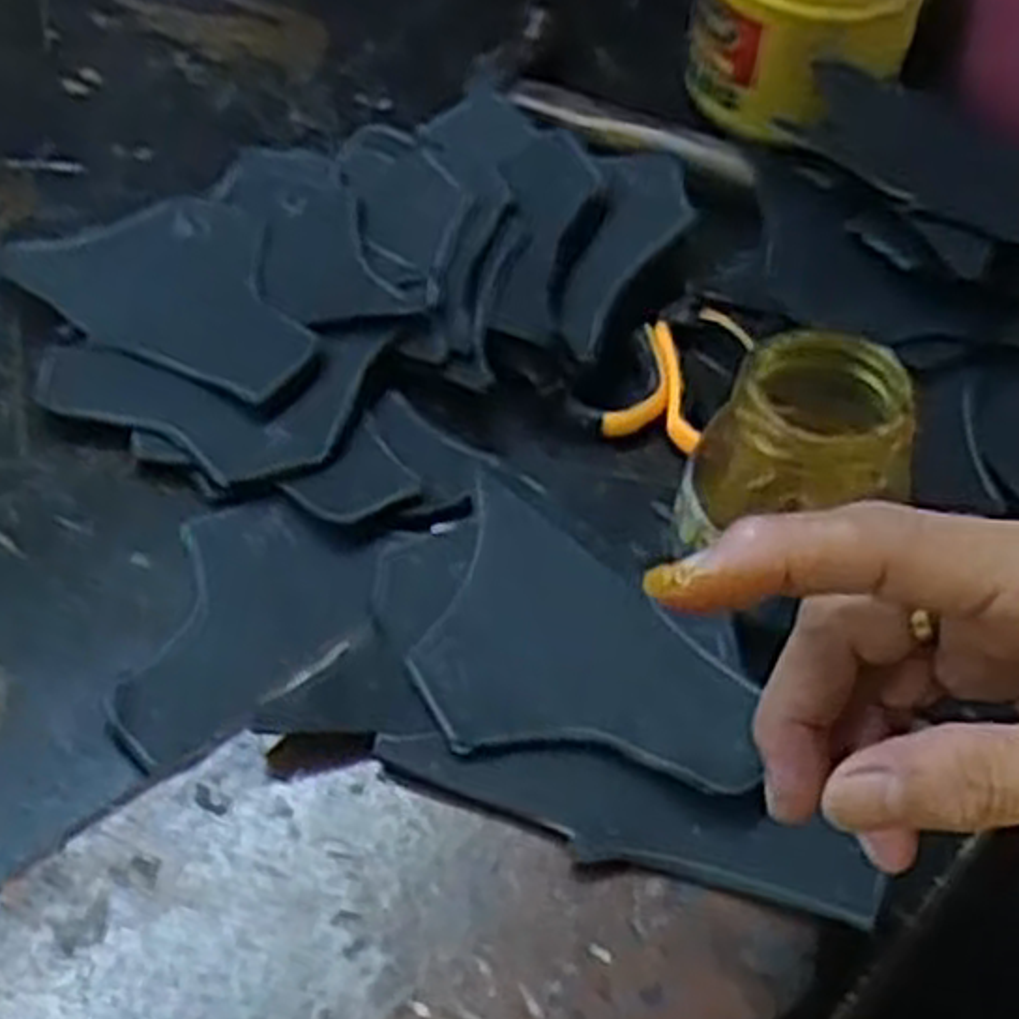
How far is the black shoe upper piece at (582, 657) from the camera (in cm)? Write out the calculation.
Edges: (462, 577), (753, 792)
Physical size ≈ 11.1 cm
Size in pixels = √((753 − 462)² + (792 − 577)²) = 362 px
Focal length ≈ 1400 px
Distance = focal length × physical size / size in pixels = 1400 × 11.1 / 362 = 42.9 cm
